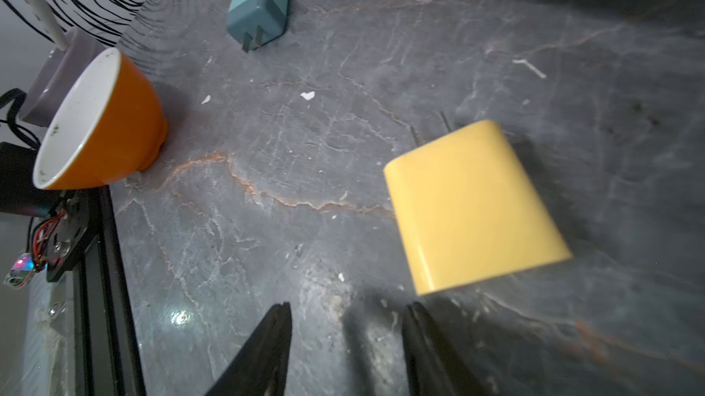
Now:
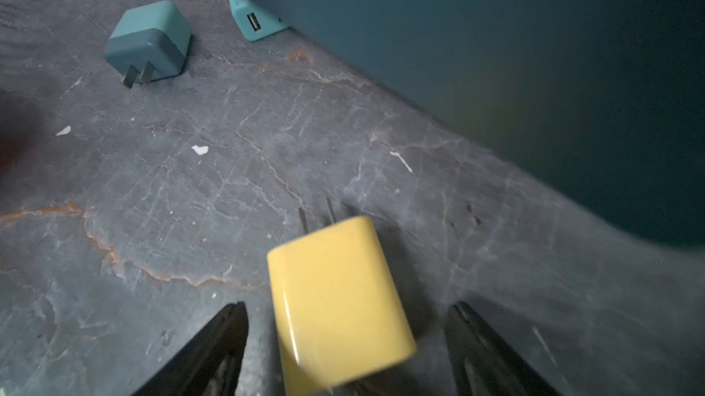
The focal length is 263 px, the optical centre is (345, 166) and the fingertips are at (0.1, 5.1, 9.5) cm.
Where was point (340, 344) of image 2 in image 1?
[474, 246]
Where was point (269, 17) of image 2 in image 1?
out of view
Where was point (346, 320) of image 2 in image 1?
[479, 222]
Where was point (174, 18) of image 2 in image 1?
out of view
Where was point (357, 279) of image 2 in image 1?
[488, 182]
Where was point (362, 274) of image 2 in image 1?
[494, 176]
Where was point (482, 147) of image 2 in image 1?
[660, 28]
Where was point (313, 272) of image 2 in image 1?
[434, 178]
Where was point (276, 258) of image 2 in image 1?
[393, 169]
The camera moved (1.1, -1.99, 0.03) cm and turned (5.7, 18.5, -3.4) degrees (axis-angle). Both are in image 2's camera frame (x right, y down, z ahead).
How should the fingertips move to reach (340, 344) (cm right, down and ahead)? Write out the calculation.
Match in image 1: (474, 246)
Lens distortion: small, but non-square pixels can throw off triangulation
Depth ≈ 7.8 cm
Right of the camera ≈ -0.1 cm
Down from the camera ≈ 4.9 cm
From the fingertips = (right, down, depth) - fingertips = (-0.1, 4.9, 7.8) - (0.1, 5.1, 9.5) = (-0.2, -0.2, -1.7) cm
Between the fingers? yes
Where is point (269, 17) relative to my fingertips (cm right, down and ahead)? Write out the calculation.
Match in image 1: out of view, so can't triangulate
Depth ≈ 17.6 cm
Right of the camera ≈ -5.1 cm
Down from the camera ≈ -9.3 cm
From the fingertips = (right, down, depth) - fingertips = (-5.1, -9.3, 17.6) - (0.1, 5.1, 9.5) = (-5.2, -14.4, 8.1) cm
Between the fingers? no
